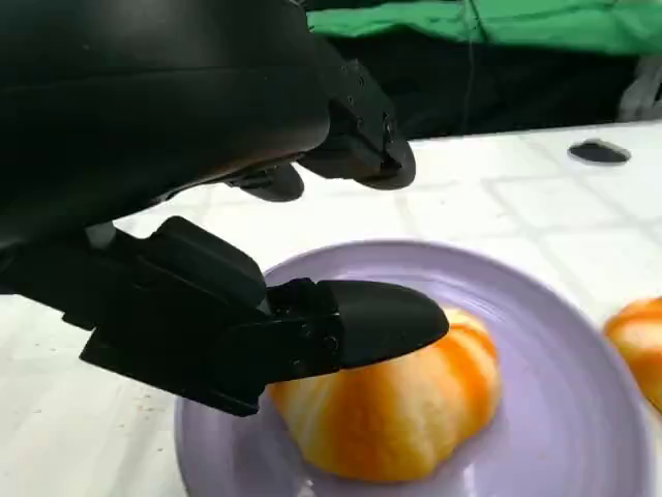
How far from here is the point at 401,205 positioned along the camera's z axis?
1.191ft

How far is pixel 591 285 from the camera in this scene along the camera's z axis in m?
0.269

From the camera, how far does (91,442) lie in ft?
0.625

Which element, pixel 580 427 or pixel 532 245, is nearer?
pixel 580 427

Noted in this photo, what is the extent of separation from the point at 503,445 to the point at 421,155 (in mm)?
337

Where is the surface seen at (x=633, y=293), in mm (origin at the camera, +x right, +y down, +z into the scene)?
(192, 28, 260)

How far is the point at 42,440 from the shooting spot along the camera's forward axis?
19.2 centimetres

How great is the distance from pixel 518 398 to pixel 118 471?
184 mm

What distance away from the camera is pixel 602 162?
0.420 metres

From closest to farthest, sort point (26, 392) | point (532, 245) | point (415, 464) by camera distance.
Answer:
point (415, 464), point (26, 392), point (532, 245)

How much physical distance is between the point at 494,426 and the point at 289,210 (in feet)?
0.803

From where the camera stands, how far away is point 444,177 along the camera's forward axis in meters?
0.404

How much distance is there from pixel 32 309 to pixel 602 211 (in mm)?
441

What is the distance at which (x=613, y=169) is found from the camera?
40.7 cm

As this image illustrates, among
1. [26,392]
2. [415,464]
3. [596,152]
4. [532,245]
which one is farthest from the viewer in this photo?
[596,152]

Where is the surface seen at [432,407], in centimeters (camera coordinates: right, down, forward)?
(3.8, 6.3, 16.2)

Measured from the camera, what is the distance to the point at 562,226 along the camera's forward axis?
32.6 centimetres

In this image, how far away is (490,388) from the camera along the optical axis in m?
0.174

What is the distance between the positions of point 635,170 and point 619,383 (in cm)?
32.1

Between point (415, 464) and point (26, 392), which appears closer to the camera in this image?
point (415, 464)

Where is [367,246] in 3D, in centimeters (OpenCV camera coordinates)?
(2.0, -0.2, 26.6)

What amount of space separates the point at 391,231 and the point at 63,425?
24.4 cm
